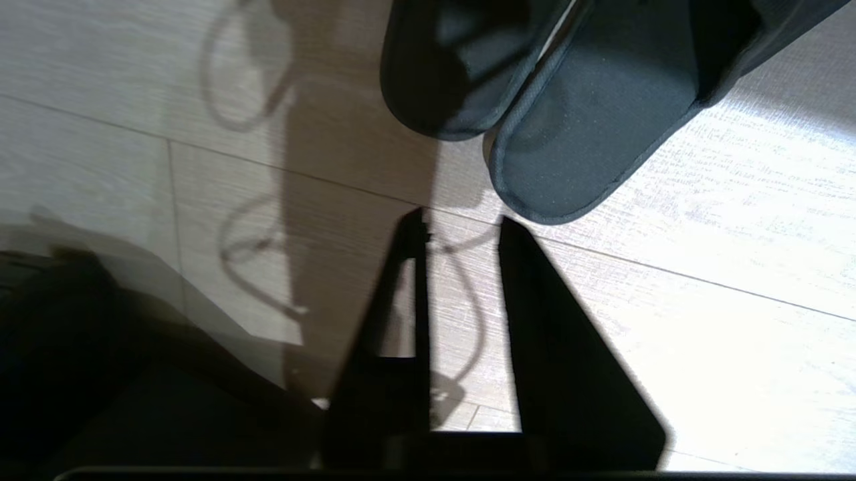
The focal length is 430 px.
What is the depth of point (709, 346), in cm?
35.0
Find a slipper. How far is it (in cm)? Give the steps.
Position in the image: (462, 44)
Edges: (381, 70), (531, 70)
Span in the image = 531 - 381 = 150 px
True span ≈ 8.4 cm
Depth = focal length * true span / span in the image = 430 * 8.4 / 150 = 24.1 cm
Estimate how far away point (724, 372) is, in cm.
36.5
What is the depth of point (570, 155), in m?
0.250
